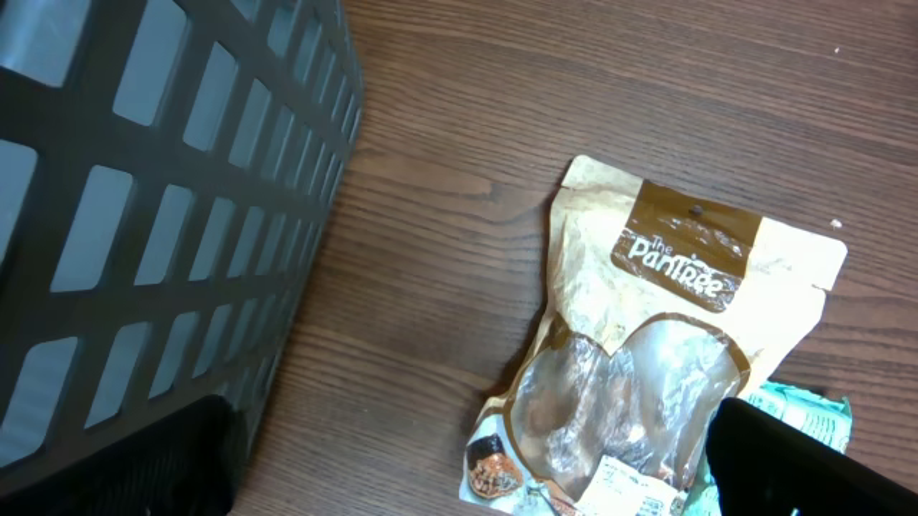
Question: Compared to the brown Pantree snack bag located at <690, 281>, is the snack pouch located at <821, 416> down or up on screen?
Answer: Down

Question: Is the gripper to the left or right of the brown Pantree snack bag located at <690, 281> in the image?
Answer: Left

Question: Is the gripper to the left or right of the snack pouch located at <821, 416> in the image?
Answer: Left

